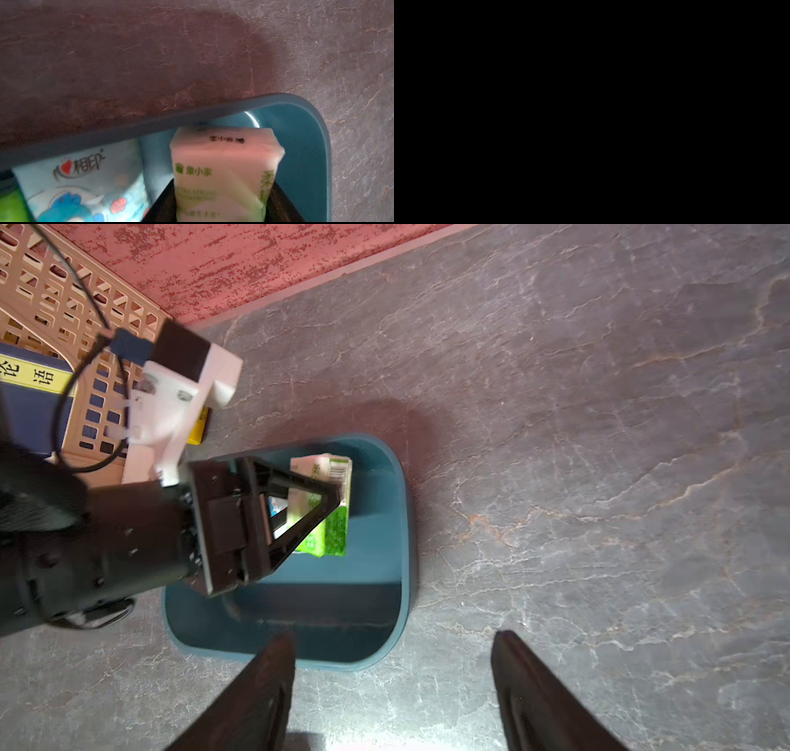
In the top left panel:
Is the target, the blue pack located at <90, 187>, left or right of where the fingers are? left
